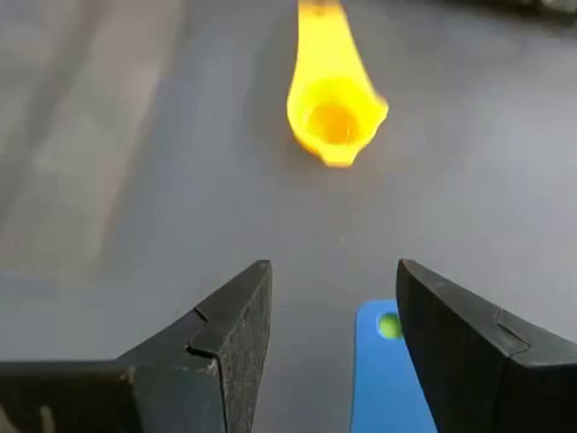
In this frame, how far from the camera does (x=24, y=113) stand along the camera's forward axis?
20.8 centimetres

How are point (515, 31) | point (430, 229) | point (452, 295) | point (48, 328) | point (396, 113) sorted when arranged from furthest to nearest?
point (515, 31), point (396, 113), point (430, 229), point (48, 328), point (452, 295)

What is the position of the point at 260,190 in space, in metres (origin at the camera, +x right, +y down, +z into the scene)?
(-0.014, -0.013, 0.201)

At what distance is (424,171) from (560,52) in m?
0.132

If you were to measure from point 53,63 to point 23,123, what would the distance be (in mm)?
39

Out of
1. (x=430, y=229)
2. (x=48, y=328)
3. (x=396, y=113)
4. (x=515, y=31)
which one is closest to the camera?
(x=48, y=328)

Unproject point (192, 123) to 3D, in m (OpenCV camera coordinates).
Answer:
(-0.051, -0.050, 0.212)

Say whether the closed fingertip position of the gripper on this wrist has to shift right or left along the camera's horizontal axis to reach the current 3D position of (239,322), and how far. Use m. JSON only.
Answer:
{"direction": "left", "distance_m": 0.024}

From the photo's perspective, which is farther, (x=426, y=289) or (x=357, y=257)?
(x=357, y=257)

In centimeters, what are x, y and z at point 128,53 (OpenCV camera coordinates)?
(-9.0, -9.2, 22.4)

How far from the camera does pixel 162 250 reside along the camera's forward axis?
0.620 feet

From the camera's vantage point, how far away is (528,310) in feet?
0.614

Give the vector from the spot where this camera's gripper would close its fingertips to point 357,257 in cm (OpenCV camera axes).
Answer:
(1.9, 0.2, 8.4)

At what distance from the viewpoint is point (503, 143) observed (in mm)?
217

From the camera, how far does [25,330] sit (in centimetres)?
17.5

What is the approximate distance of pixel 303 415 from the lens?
0.169 m

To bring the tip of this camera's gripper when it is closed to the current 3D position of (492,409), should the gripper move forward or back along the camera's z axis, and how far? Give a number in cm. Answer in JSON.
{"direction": "back", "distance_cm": 4.7}

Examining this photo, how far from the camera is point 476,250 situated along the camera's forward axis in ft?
0.643

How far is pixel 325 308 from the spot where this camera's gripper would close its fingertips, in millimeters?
79

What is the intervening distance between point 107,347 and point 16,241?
0.220 ft

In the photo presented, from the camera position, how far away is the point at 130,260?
0.613 ft

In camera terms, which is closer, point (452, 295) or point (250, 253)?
point (452, 295)

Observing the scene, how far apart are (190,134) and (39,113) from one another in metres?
0.079

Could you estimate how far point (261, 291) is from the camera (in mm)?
87

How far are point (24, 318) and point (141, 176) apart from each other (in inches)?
3.20

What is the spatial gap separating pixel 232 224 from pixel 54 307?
0.285 feet
